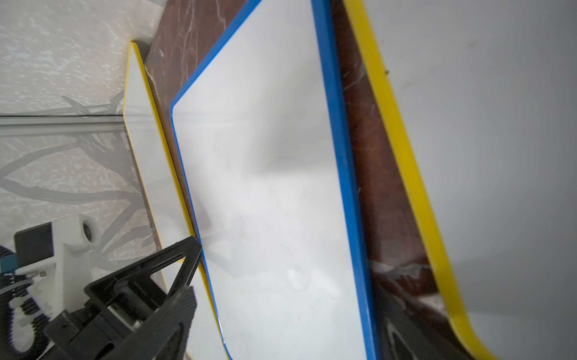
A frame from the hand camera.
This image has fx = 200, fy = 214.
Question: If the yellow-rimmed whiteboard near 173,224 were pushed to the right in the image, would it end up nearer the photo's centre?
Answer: Yes

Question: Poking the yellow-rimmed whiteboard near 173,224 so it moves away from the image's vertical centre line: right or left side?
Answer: Right

